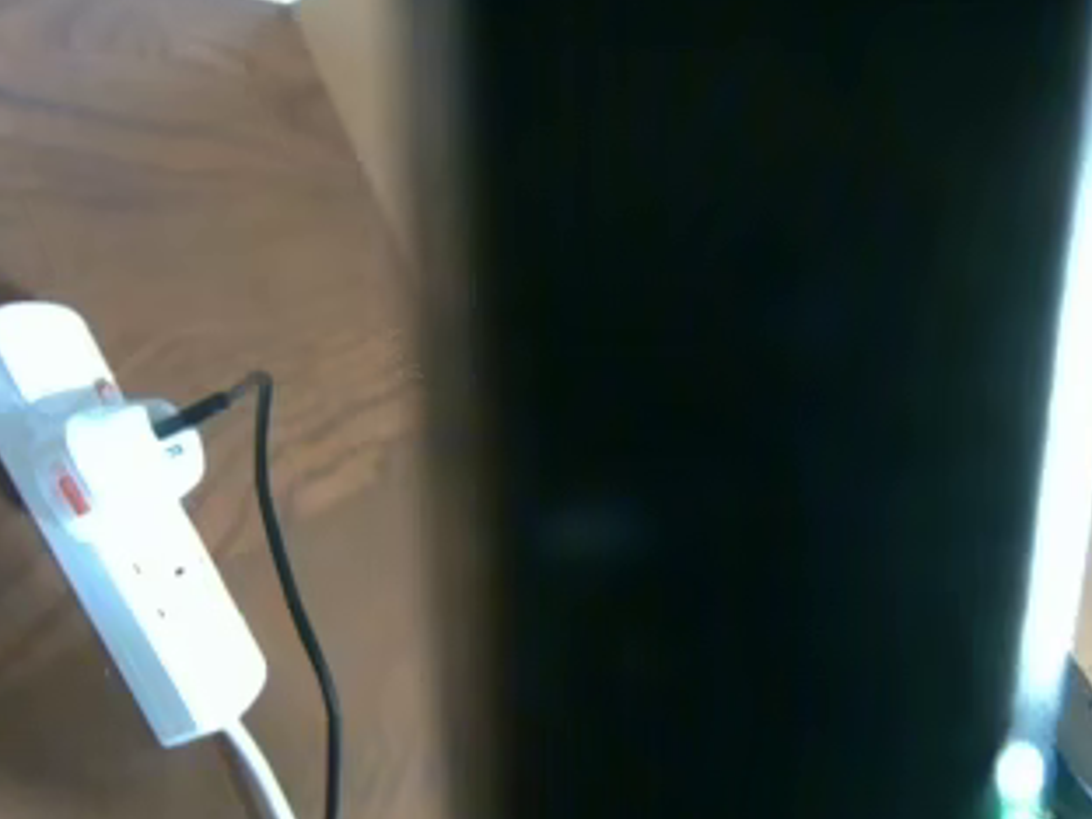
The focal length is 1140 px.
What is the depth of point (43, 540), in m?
0.488
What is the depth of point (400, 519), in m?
0.751
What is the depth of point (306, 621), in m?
0.614
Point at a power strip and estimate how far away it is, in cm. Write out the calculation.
Location: (106, 477)
Opposite edges: (16, 302), (245, 707)
Span in the image = √((245 - 16)² + (707 - 302)²) = 465 px
True span ≈ 20.5 cm
Distance from the camera = focal length × true span / span in the image = 1140 × 20.5 / 465 = 50.3 cm
